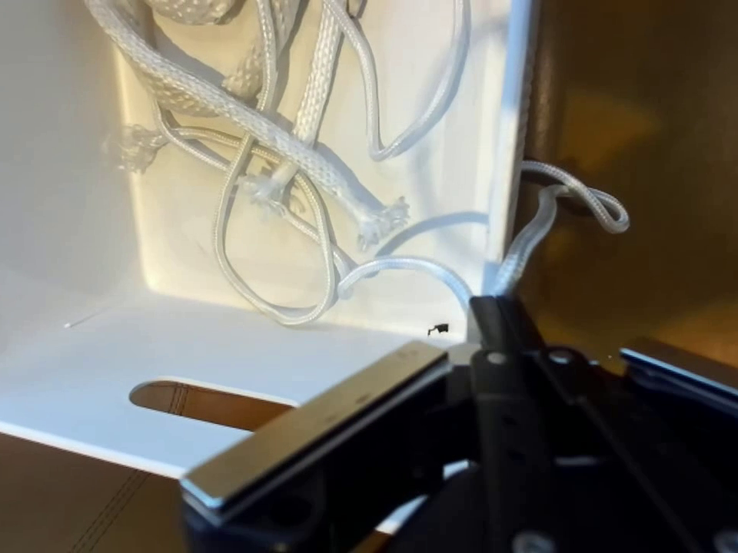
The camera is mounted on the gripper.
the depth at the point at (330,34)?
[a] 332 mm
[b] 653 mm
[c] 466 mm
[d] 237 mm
[a]
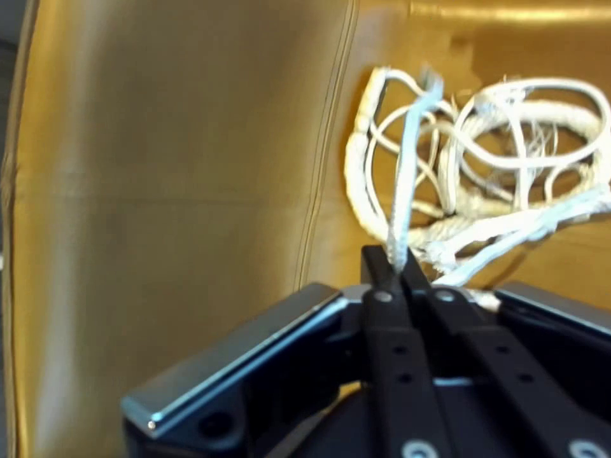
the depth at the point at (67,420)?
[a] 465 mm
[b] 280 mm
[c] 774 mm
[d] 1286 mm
[b]
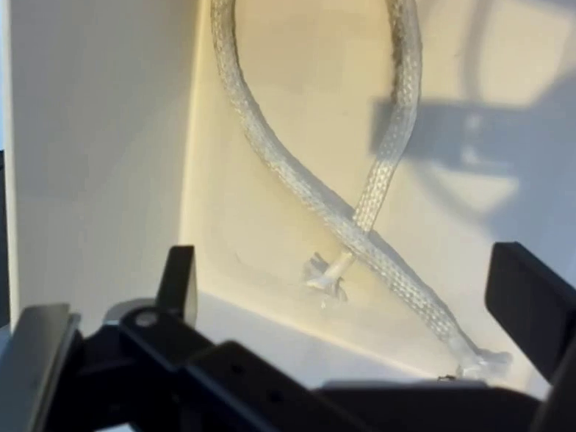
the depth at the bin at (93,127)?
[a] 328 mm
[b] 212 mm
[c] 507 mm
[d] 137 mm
[a]
